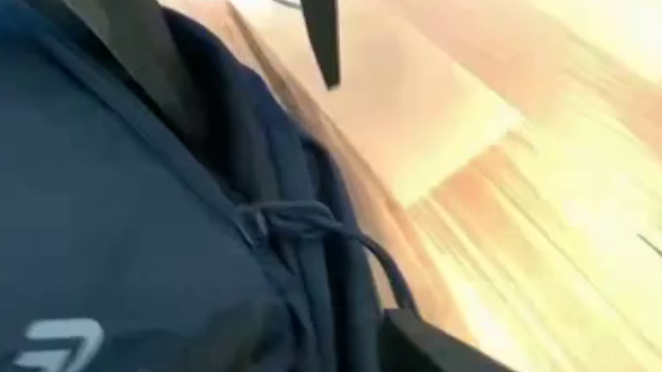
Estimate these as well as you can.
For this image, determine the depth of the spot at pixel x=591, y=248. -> 160 mm
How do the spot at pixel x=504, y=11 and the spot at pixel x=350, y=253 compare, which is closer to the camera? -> the spot at pixel x=350, y=253
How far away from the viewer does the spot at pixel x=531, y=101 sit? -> 192 mm
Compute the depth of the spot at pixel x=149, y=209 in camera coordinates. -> 167 mm
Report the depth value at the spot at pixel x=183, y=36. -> 196 mm
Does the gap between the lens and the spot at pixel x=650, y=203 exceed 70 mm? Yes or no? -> yes
